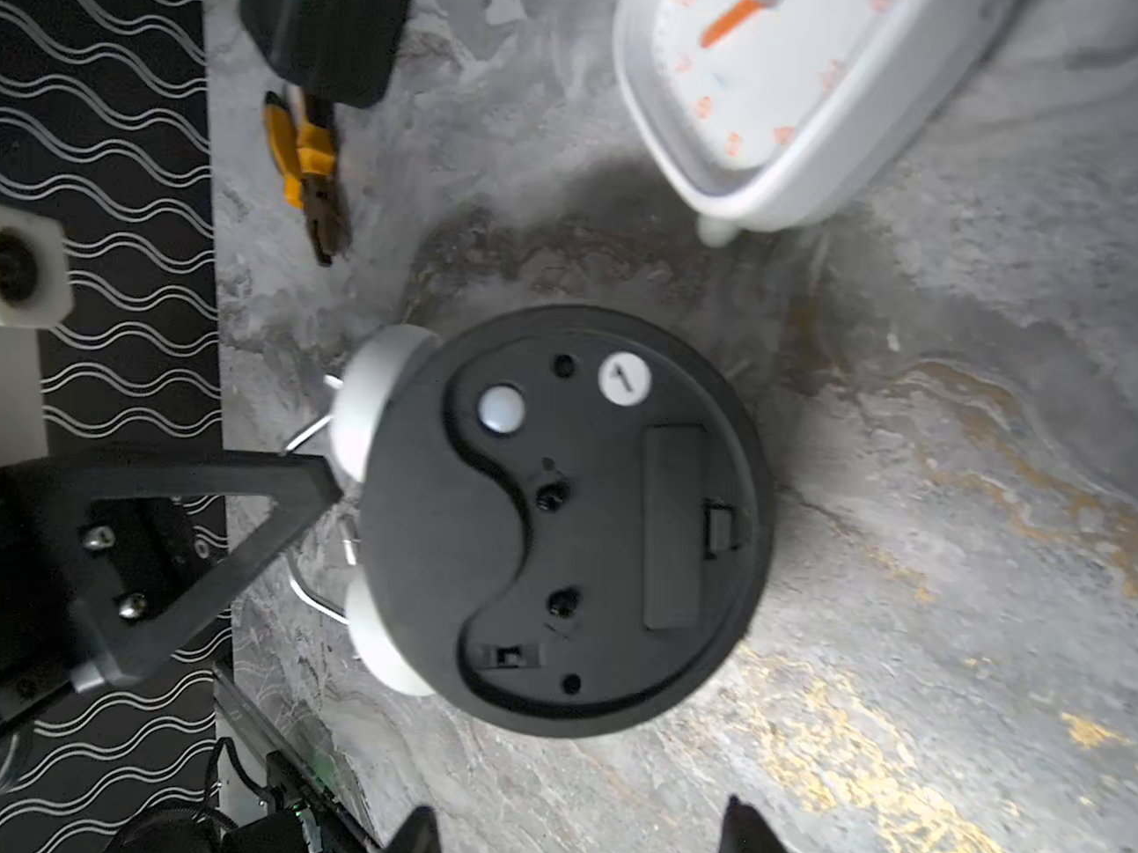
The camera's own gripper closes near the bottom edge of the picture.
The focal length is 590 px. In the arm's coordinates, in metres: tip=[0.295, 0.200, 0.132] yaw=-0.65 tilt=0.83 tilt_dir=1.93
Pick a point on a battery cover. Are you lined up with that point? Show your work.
Battery cover: at (675, 530)
Going straight down, the gripper lands at: (857, 662)
Error right in the image ~ -0.025 m
Error up in the image ~ 0.041 m
Image right, in the arm's axes = (cos(yaw), sin(yaw)) = (cos(-0.65), sin(-0.65)) = (0.796, -0.605)
Image up, in the arm's axes = (-sin(yaw), cos(yaw)) = (0.605, 0.796)
Move = error right * image right + error up * image up = -0.025 * (0.796, -0.605) + 0.041 * (0.605, 0.796) = (0.005, 0.048) m
Target = tip + move = (0.295, 0.200) + (0.005, 0.048) = (0.300, 0.248) m
Distance to move = sqrt(0.005**2 + 0.048**2) = 0.048 m
Lined up (within 0.02 m)? 0.048 >= 0.02, so no
